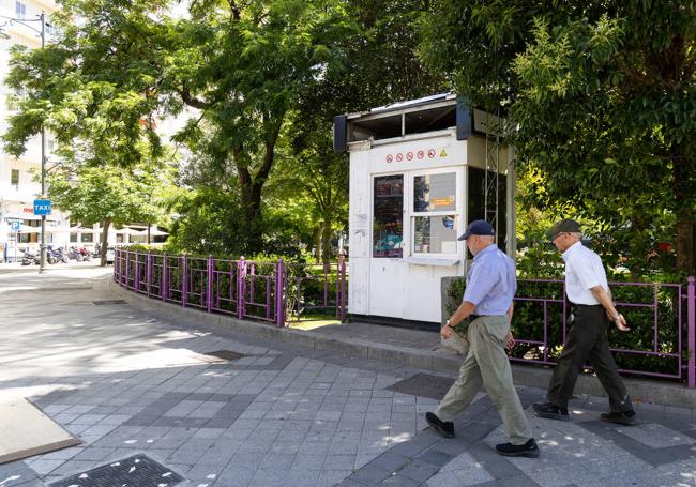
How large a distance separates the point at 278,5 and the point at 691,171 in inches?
328

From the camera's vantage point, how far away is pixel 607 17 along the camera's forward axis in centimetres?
452

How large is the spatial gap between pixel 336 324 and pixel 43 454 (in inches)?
209

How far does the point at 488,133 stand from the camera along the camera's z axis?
7914mm

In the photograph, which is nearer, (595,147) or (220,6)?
(595,147)

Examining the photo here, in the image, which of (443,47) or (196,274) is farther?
(196,274)

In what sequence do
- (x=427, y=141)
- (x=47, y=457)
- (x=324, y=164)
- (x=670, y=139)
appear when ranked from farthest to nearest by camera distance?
(x=324, y=164), (x=427, y=141), (x=670, y=139), (x=47, y=457)

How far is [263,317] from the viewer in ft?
28.5

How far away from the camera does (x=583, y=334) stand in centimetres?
442

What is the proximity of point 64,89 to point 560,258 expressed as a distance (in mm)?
11986

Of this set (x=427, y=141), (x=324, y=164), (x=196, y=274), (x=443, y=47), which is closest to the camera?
(x=443, y=47)

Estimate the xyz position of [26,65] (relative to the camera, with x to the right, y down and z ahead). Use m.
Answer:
(-9.01, -4.98, 14.12)

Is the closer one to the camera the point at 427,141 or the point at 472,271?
the point at 472,271

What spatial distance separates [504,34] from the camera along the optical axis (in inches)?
204

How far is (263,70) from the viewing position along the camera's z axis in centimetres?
1094

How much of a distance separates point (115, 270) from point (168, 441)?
45.5 ft

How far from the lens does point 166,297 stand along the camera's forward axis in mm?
11438

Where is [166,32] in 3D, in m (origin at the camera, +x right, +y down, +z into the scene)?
(-5.03, -5.85, 13.98)

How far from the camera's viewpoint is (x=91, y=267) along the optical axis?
30.6 m

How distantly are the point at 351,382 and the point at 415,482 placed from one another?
2.46 m

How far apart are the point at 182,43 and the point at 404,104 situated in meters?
7.00

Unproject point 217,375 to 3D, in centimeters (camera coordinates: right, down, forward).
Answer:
(-157, 159, 610)

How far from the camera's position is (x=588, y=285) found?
14.2 feet
